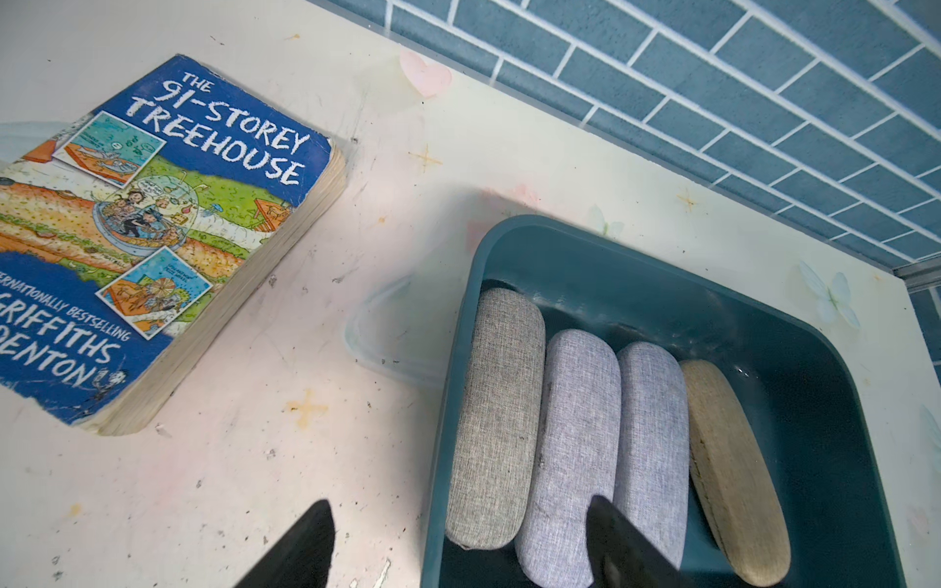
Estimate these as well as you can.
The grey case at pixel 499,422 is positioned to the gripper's right.
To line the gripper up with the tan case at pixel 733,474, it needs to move 208 millimeters right.
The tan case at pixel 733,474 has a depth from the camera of 250 millimeters.
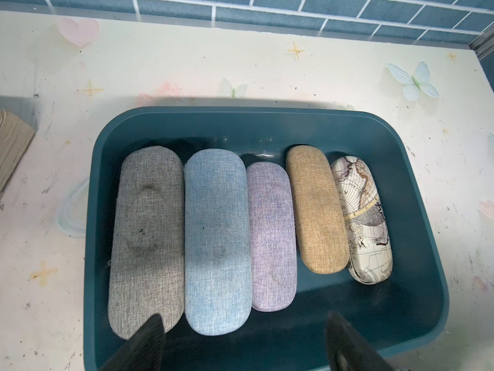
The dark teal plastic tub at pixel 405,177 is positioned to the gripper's right.
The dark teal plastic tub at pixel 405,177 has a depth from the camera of 254 millimeters.
